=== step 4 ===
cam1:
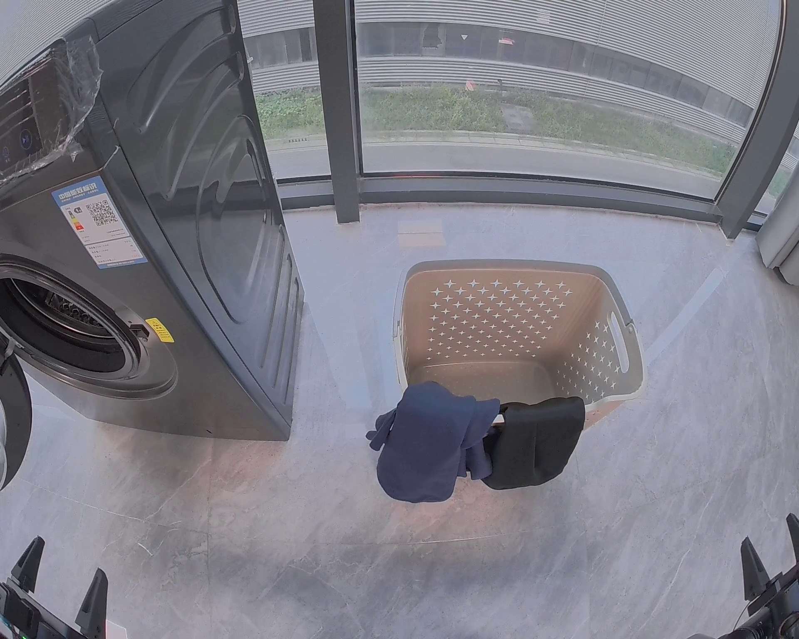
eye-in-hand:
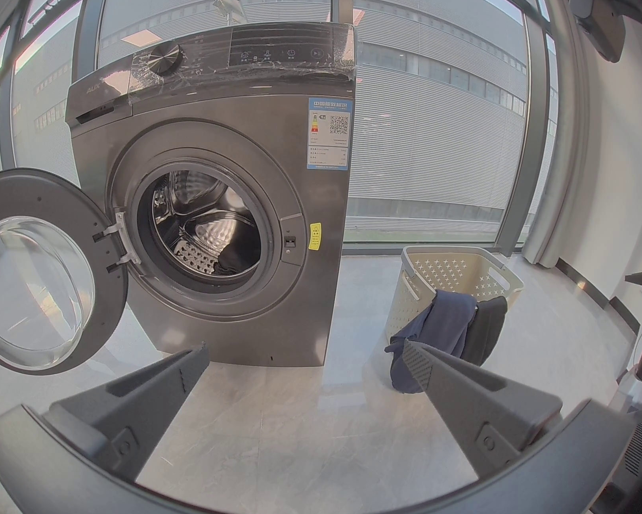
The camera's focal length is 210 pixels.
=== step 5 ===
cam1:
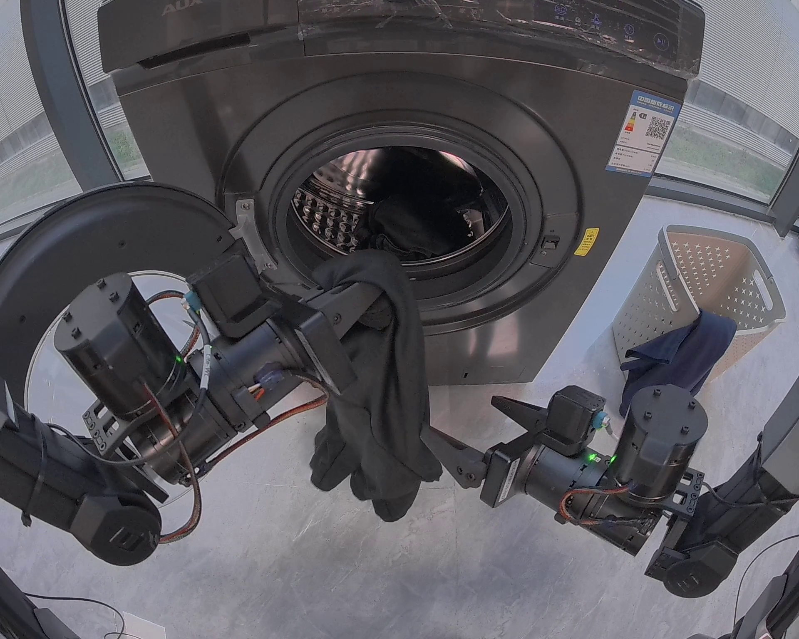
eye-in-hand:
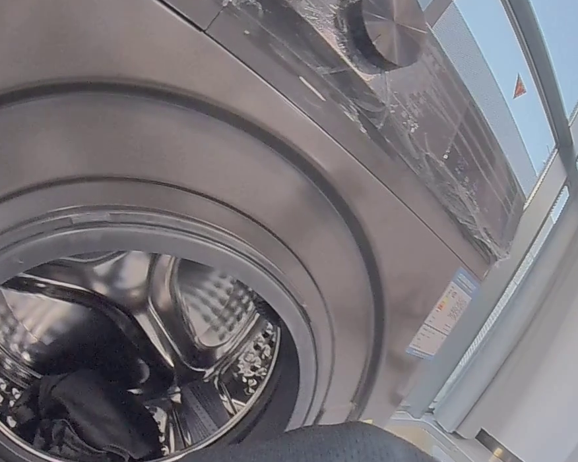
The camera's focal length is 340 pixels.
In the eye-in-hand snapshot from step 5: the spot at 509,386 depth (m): 1.789
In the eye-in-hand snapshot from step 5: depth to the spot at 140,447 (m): 0.360
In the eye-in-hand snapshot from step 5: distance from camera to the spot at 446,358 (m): 1.834
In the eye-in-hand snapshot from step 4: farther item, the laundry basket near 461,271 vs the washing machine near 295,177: laundry basket
